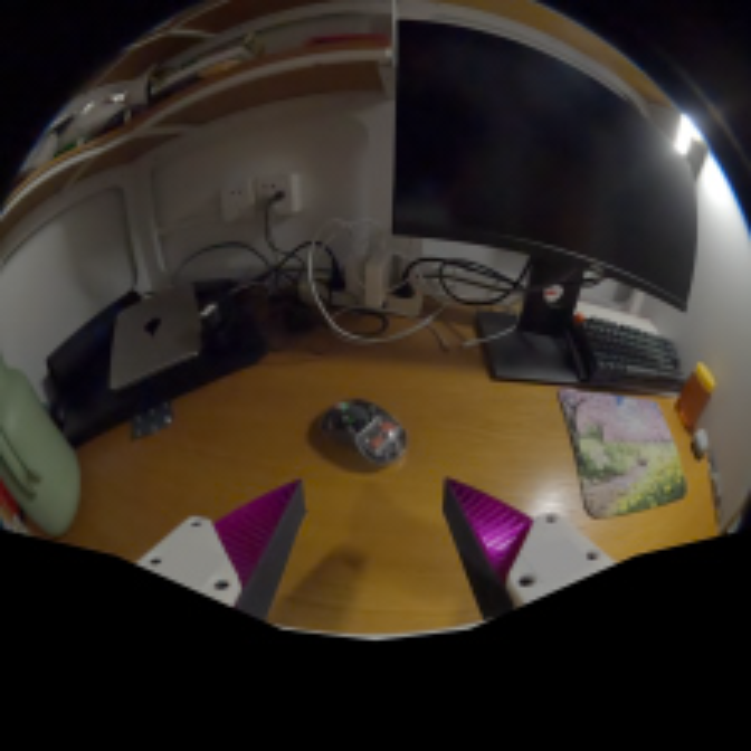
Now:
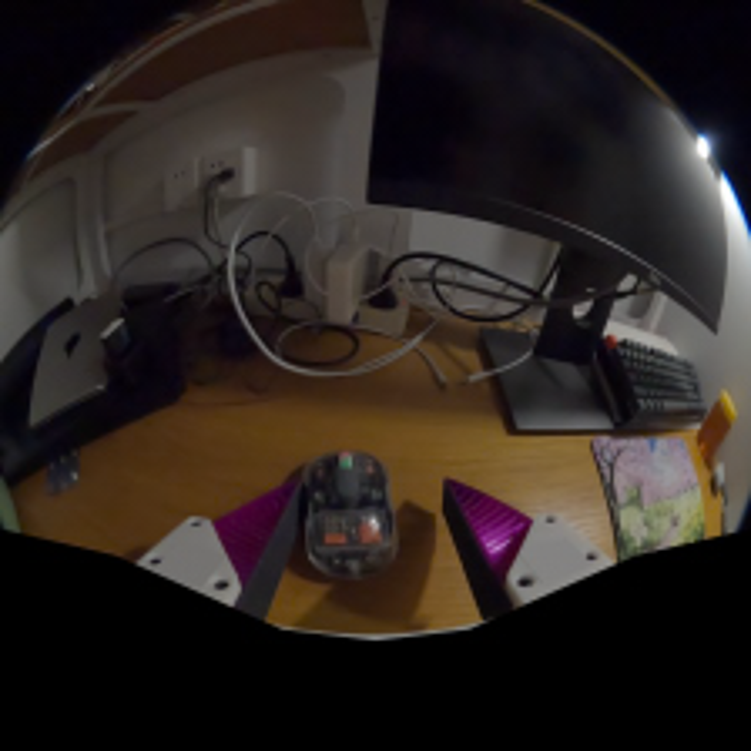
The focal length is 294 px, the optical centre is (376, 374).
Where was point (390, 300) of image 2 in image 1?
[409, 291]
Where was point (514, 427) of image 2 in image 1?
[495, 375]
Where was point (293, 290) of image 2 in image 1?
[337, 284]
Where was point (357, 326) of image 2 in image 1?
[385, 310]
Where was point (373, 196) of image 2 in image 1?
[395, 230]
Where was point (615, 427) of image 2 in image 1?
[581, 382]
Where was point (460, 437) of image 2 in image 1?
[456, 380]
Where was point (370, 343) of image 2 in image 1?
[395, 322]
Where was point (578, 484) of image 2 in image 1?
[543, 415]
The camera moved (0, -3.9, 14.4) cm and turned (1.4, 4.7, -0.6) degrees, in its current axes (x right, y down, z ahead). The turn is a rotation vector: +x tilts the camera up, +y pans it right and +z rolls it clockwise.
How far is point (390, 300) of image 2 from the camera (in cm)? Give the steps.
Same point in image 1: (409, 291)
Lens distortion: small
Without the rotation = (409, 291) rotated by (-1.4, -4.7, 0.6) degrees = (385, 299)
Disparity in x = 385 - 390 = -5 px, too small to triangulate
Estimated depth ≈ 37.4 cm
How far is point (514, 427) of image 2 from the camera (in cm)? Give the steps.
Same point in image 1: (495, 375)
Lens distortion: too large to triangulate
Estimated depth ≈ 26.0 cm
